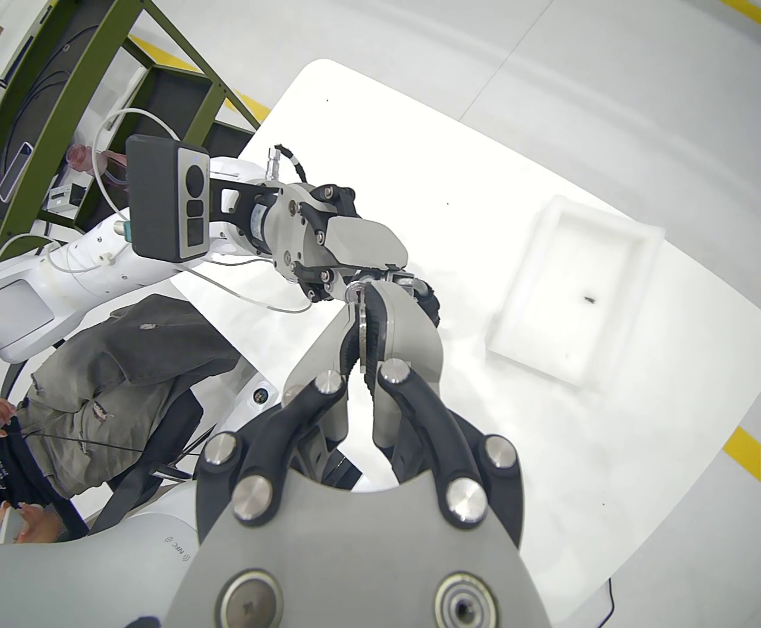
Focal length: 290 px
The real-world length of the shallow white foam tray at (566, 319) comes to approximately 25.8cm.
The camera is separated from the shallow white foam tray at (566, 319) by 41.9cm.
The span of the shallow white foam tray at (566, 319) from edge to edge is 17.2cm.
